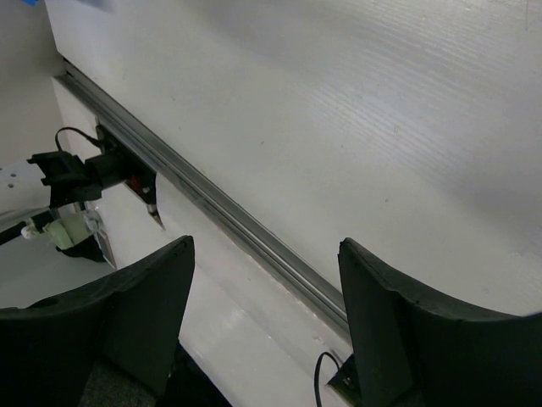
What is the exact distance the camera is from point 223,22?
1.053ft

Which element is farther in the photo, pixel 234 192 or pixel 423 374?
pixel 234 192

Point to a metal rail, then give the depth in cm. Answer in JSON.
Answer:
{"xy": [255, 233], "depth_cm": 44.3}

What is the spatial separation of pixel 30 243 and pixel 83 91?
2849 millimetres

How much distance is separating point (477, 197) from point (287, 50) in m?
0.191

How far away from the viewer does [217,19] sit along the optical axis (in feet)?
1.067

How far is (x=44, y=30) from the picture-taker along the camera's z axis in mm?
651

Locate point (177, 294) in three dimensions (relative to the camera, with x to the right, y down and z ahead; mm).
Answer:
(-38, 35, 125)

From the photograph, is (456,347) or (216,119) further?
(216,119)

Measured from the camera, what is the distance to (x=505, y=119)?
0.653 ft

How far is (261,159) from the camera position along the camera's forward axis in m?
0.371

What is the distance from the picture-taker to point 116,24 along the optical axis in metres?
0.459

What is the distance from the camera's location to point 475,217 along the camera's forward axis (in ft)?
0.775

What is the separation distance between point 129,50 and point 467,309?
0.521 m

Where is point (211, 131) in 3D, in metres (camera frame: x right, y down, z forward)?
(-0.083, -0.087, 0.411)

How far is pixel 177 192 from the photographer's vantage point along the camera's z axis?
53.1 cm

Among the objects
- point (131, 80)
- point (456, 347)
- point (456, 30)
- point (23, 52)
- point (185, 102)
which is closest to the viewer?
point (456, 347)

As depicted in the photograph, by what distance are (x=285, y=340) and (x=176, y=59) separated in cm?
41.5
